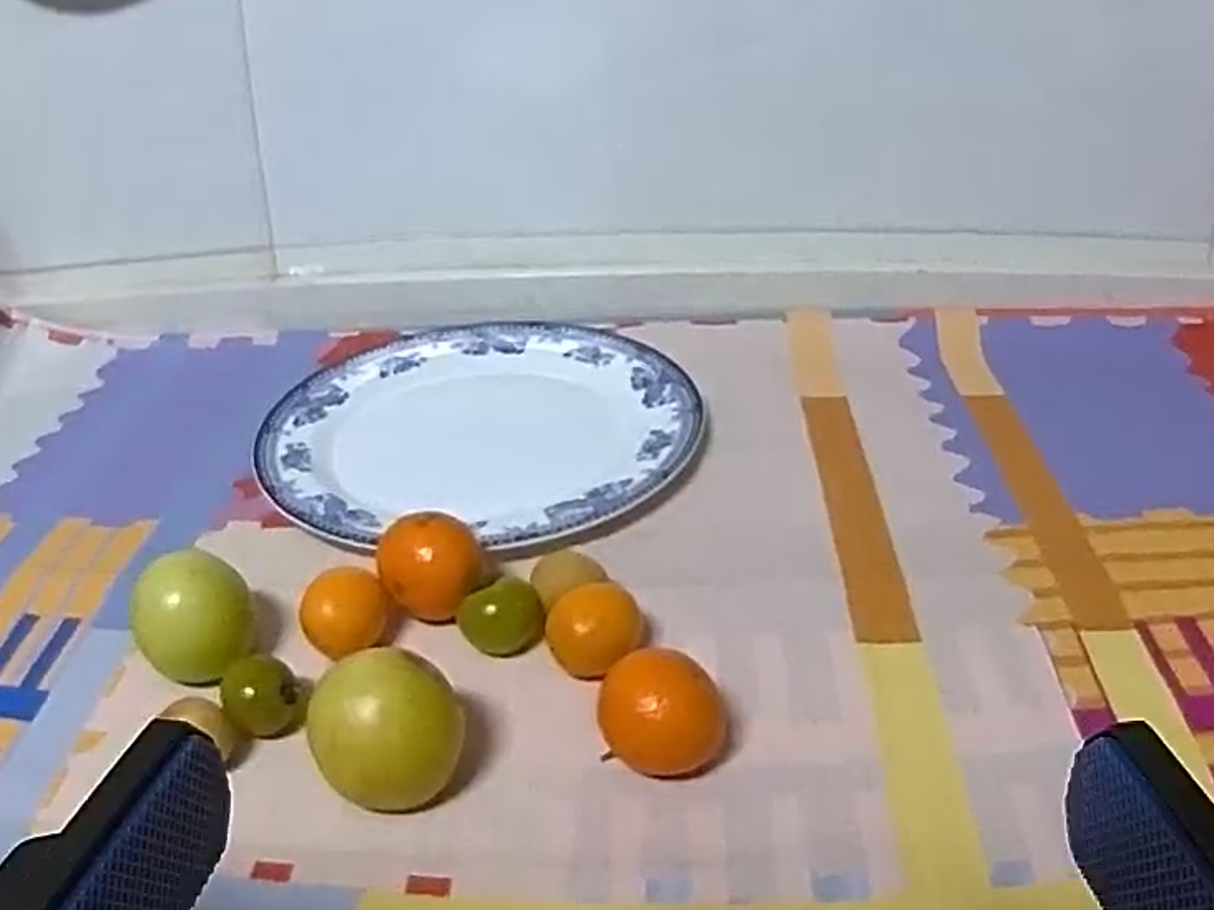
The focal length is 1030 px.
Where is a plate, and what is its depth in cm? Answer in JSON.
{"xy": [535, 429], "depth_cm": 50.9}
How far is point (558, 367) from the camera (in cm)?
56.0
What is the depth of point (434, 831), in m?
0.293
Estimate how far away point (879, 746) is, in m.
0.319
